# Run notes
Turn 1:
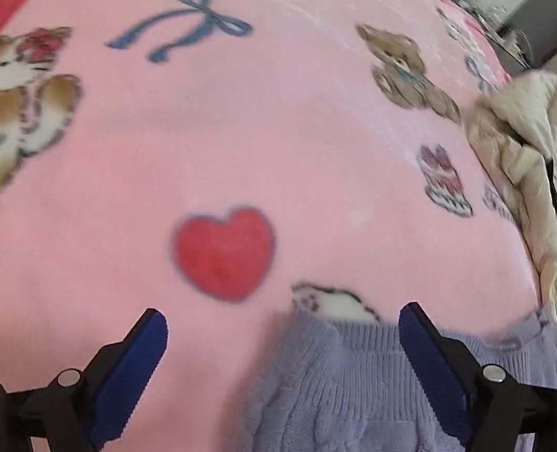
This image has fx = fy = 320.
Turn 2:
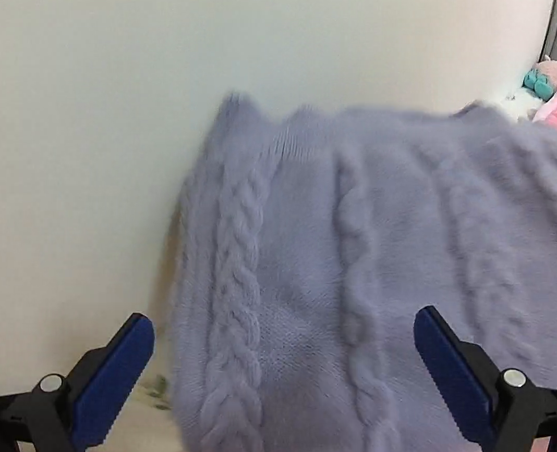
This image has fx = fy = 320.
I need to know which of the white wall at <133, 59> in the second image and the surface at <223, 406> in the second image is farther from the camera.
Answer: the white wall at <133, 59> in the second image
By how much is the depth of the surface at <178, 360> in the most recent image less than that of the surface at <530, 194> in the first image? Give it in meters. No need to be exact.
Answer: 0.24 meters
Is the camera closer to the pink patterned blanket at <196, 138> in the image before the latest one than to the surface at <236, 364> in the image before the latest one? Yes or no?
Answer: no
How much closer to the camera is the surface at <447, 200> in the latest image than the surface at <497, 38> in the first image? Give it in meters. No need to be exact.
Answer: 0.91 meters
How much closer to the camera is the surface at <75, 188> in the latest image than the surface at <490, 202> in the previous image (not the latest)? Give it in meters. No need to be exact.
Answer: 0.22 meters
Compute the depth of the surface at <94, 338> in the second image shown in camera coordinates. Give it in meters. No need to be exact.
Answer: 0.30 meters
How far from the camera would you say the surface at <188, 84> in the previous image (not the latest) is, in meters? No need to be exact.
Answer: 0.30 meters
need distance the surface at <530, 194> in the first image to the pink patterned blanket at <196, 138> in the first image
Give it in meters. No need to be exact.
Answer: 0.50 meters
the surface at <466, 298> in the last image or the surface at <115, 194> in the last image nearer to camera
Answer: the surface at <466, 298> in the last image
